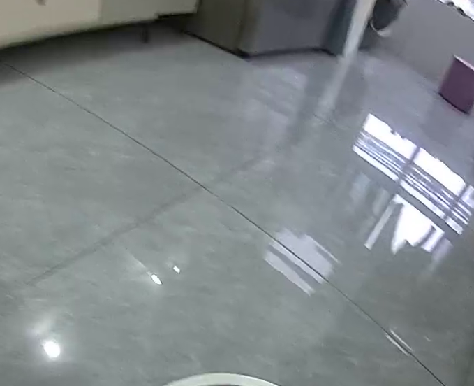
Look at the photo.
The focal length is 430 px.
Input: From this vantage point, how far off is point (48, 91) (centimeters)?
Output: That's 130.2 centimeters.
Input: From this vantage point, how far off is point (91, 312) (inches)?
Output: Around 27.4 inches.
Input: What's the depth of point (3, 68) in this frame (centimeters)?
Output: Roughly 138.5 centimeters from the viewpoint.
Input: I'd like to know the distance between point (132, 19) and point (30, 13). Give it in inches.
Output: Around 19.8 inches, point to point.
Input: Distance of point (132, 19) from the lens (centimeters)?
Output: Maybe 171.9 centimeters.
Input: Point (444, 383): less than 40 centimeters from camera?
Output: no
